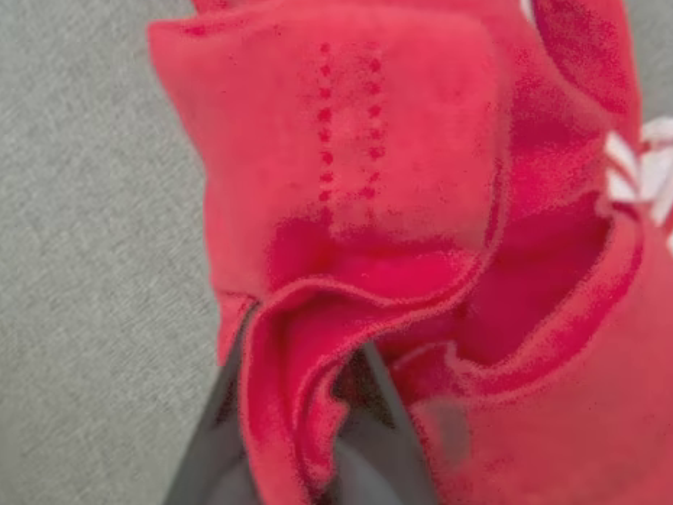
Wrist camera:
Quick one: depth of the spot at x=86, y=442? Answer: 20.9 cm
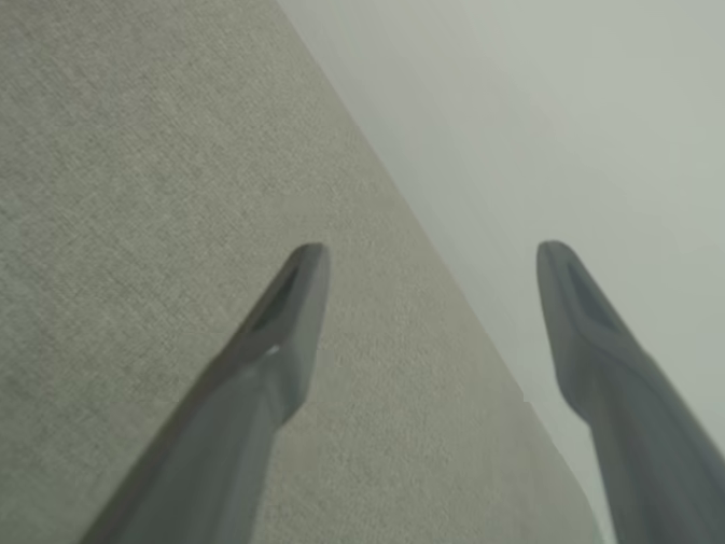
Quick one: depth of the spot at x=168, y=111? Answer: 25.0 cm
